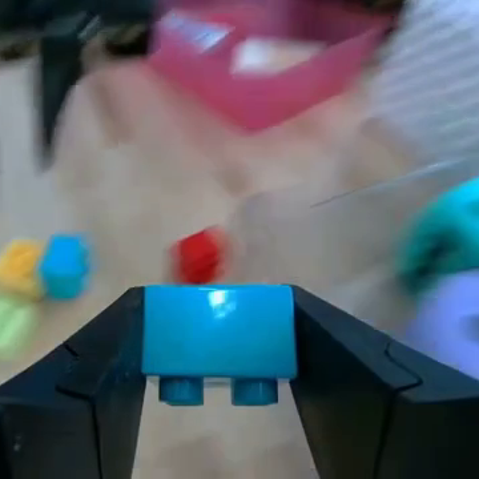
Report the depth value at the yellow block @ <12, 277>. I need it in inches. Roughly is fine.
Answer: 11 inches.
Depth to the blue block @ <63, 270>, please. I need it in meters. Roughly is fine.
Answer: 0.27 meters.
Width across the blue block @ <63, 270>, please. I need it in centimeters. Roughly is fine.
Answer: 3 centimeters.
